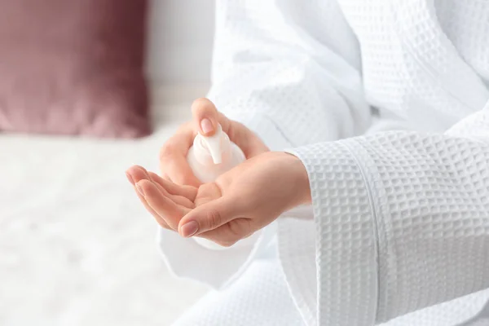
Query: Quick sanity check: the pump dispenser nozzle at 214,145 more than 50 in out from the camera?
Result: No
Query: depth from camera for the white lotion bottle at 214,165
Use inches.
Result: 36.9 in
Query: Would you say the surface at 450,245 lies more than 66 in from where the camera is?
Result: No
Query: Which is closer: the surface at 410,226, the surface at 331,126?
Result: The surface at 410,226
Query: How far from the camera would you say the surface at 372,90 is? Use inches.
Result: 45.8 in
